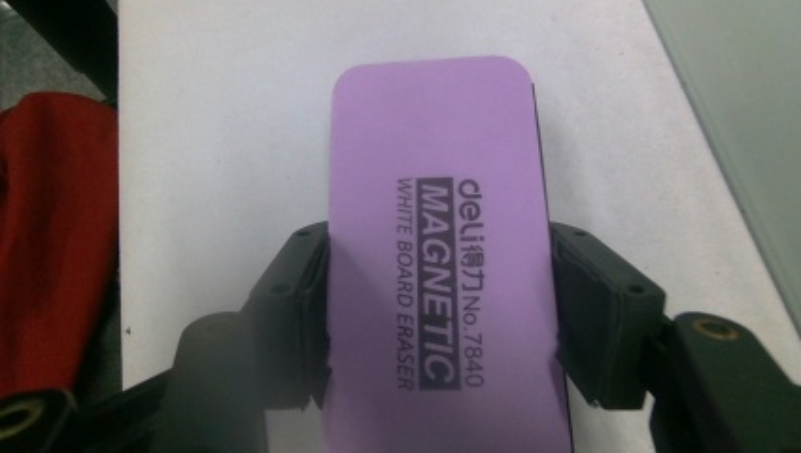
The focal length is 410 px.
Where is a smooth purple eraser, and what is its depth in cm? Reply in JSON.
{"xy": [446, 385], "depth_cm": 7.9}
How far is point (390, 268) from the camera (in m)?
0.085
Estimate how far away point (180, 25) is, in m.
0.151
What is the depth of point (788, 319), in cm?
10.6
